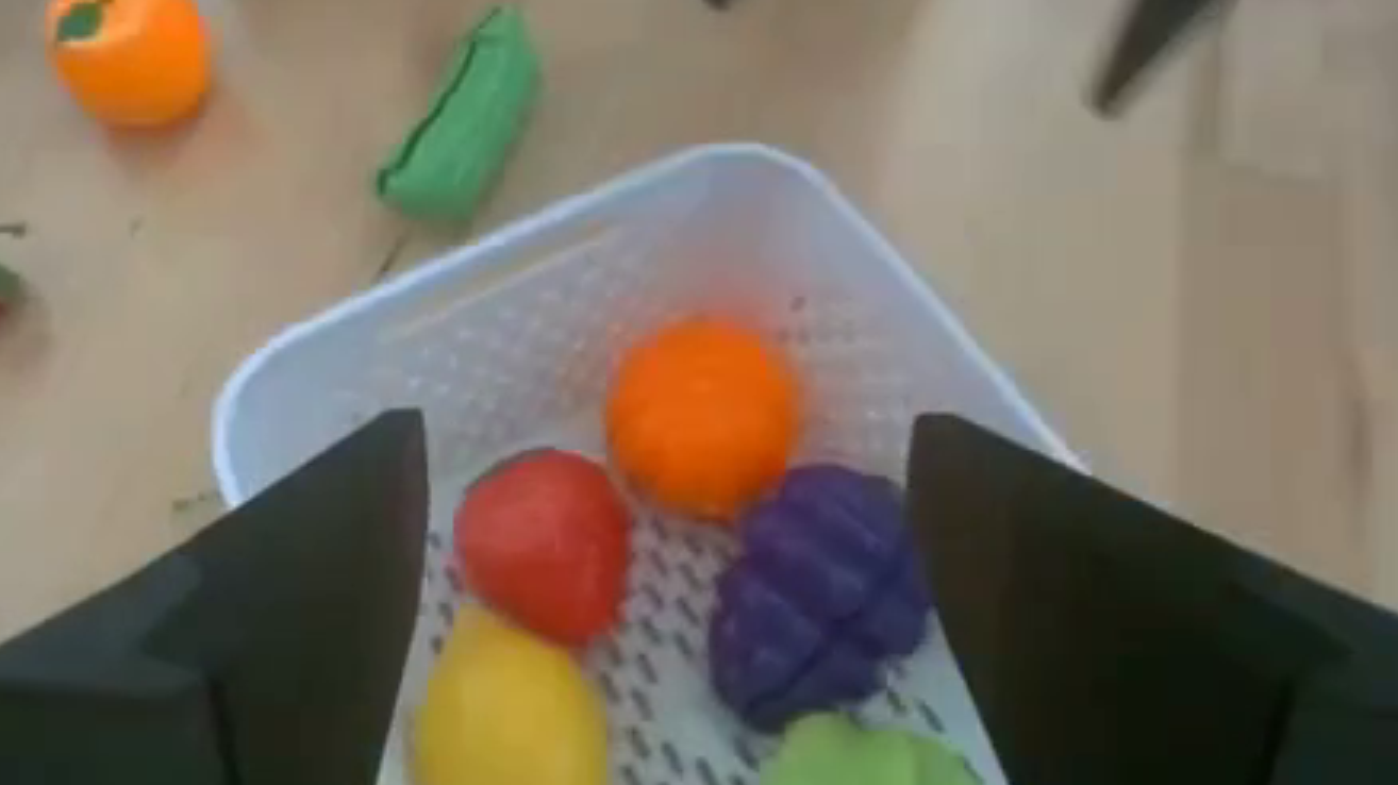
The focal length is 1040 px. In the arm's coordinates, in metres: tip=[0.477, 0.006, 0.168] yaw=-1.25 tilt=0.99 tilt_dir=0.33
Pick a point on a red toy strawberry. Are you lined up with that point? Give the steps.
Red toy strawberry: at (544, 528)
Spot straight below the gripper: (607, 773)
Error right in the picture ≈ -0.014 m
Error up in the picture ≈ 0.051 m
Picture right, in the arm's axes = (cos(yaw), sin(yaw)) = (cos(-1.25), sin(-1.25)) = (0.315, -0.949)
Picture up, in the arm's axes = (-sin(yaw), cos(yaw)) = (0.949, 0.315)
Move = error right × picture right + error up × picture up = -0.014 × (0.315, -0.949) + 0.051 × (0.949, 0.315) = (0.044, 0.029) m
Target = tip + move = (0.477, 0.006) + (0.044, 0.029) = (0.521, 0.035) m
Distance to move = √(0.044² + 0.029²) = 0.053 m
Lined up (within 0.02 m)? 0.053 ≥ 0.02, so no
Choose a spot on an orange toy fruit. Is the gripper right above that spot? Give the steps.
Orange toy fruit: at (700, 406)
Spot straight below the gripper: (607, 773)
Error right in the picture ≈ 0.026 m
Error up in the picture ≈ 0.083 m
Picture right, in the arm's axes = (cos(yaw), sin(yaw)) = (cos(-1.25), sin(-1.25)) = (0.315, -0.949)
Picture up, in the arm's axes = (-sin(yaw), cos(yaw)) = (0.949, 0.315)
Move = error right × picture right + error up × picture up = 0.026 × (0.315, -0.949) + 0.083 × (0.949, 0.315) = (0.087, 0.001) m
Target = tip + move = (0.477, 0.006) + (0.087, 0.001) = (0.564, 0.007) m
Distance to move = √(0.087² + 0.001²) = 0.087 m
Lined up (within 0.02 m)? 0.087 ≥ 0.02, so no
